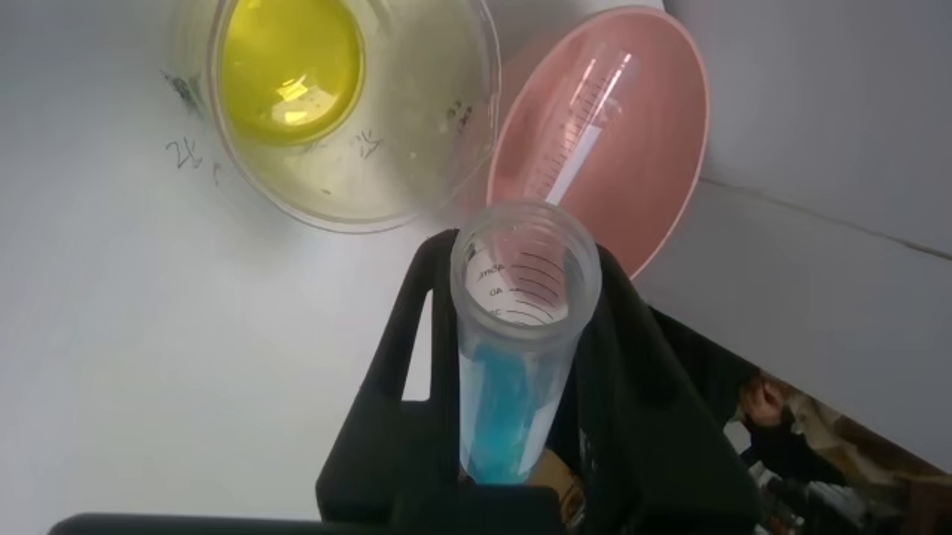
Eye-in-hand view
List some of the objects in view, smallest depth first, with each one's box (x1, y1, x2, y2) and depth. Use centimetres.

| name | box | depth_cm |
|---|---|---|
| yellow round container | [222, 0, 364, 144] | 20.3 |
| clear round container | [168, 0, 501, 233] | 24.7 |
| pink oval bowl | [479, 7, 710, 276] | 29.8 |

